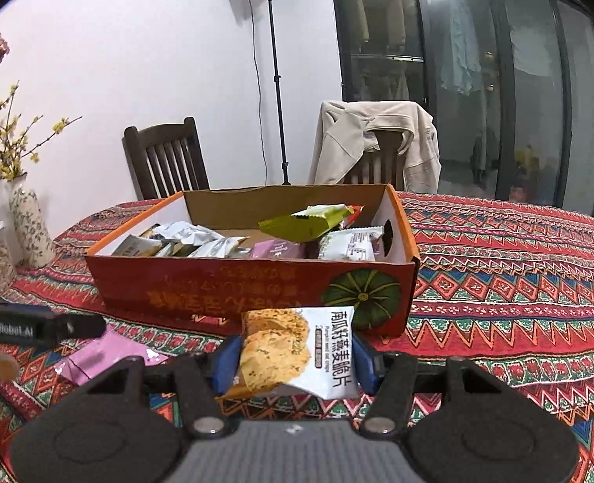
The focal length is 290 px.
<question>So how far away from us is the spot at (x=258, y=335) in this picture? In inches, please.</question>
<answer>5.1 inches</answer>
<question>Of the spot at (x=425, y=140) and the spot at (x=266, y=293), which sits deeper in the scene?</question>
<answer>the spot at (x=425, y=140)</answer>
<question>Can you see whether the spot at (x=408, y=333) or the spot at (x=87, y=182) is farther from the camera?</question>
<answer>the spot at (x=87, y=182)</answer>
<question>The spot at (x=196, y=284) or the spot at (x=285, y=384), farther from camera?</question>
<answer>the spot at (x=196, y=284)</answer>
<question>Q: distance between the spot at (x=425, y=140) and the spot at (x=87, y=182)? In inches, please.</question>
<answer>47.6 inches</answer>
